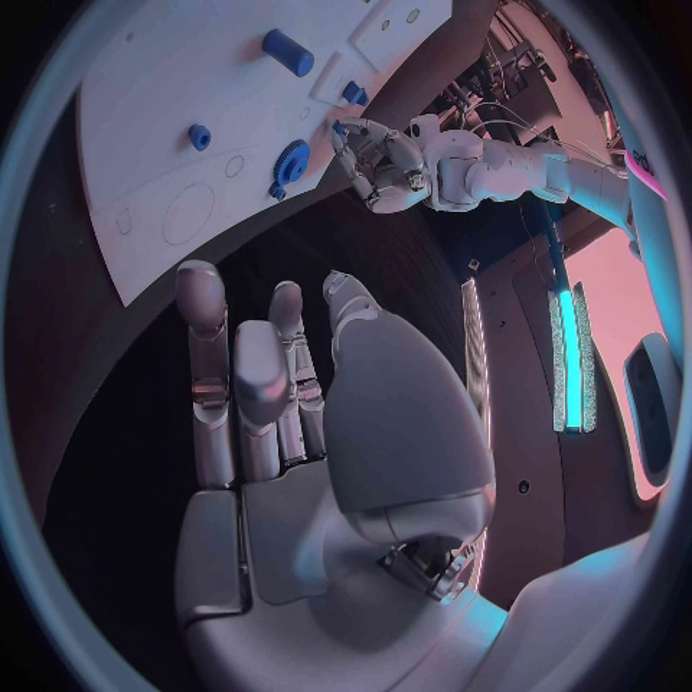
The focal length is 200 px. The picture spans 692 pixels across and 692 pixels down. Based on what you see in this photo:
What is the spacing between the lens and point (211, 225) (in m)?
0.19

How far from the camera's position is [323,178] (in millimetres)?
392

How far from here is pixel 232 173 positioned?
161 millimetres

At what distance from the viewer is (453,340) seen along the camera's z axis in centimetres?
207.5

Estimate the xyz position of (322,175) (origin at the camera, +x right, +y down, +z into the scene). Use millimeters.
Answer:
(-42, -305, 370)

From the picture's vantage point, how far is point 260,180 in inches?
8.29

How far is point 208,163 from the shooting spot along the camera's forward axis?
123mm

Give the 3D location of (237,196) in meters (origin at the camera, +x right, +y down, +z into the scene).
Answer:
(-0.130, -0.150, 0.196)

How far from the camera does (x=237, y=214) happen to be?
222 mm

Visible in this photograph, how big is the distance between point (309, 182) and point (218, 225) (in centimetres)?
22.1

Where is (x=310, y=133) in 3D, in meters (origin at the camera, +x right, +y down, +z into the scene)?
(-0.043, -0.242, 0.211)

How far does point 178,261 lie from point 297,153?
193mm

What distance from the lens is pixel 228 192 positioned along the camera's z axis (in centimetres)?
17.7

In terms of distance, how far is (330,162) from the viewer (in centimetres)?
35.4
